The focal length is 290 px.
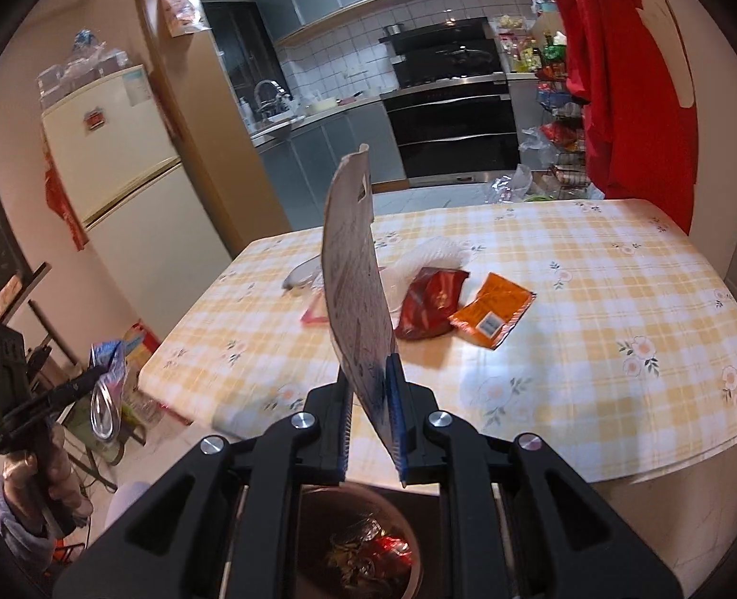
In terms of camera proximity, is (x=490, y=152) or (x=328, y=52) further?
(x=328, y=52)

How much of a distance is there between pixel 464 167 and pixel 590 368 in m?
2.009

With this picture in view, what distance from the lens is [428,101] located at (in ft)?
5.411

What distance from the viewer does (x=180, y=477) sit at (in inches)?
1.89

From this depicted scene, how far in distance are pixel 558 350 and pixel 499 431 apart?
127mm

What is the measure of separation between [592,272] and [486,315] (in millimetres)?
207

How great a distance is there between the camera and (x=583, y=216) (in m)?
0.476

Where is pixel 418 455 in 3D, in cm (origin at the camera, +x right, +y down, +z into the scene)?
(1.3, 4.2, 7.0)

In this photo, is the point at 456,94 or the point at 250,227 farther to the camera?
the point at 456,94

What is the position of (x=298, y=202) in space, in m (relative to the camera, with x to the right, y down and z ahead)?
(-0.399, -0.552, 1.582)

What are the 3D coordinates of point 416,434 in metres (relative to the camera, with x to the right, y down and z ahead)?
(0.013, 0.038, 0.076)

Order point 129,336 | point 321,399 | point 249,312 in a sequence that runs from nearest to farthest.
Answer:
1. point 321,399
2. point 249,312
3. point 129,336

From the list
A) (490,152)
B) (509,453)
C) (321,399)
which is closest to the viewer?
(509,453)

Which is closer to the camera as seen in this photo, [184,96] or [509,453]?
[509,453]

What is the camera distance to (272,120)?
6.213 ft

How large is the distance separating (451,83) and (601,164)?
1389mm

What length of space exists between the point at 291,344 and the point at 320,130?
170.2 cm

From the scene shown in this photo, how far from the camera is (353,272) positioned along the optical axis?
0.101 meters

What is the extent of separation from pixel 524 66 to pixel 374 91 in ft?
4.455

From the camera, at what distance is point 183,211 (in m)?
0.942

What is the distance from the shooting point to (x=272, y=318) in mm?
529

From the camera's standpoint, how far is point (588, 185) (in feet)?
3.473

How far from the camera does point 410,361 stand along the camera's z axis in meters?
0.364
